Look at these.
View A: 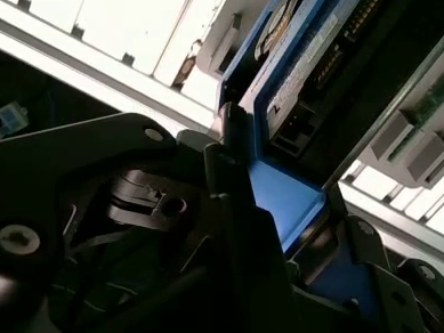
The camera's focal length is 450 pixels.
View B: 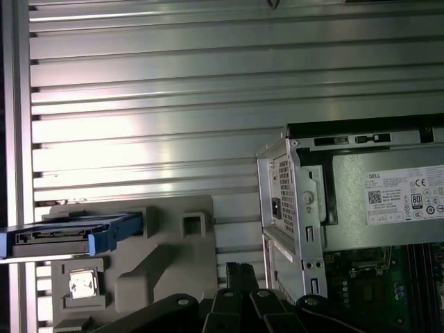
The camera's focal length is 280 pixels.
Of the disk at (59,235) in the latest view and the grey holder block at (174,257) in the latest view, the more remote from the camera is the grey holder block.
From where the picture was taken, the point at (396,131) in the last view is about 0.211 metres away.
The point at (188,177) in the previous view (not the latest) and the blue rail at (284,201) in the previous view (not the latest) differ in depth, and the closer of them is the point at (188,177) in the previous view (not the latest).
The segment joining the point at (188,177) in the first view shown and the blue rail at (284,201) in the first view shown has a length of 0.036 metres.
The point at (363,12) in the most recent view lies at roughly 0.393 metres from the camera.
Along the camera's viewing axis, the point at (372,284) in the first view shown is 0.097 metres out.
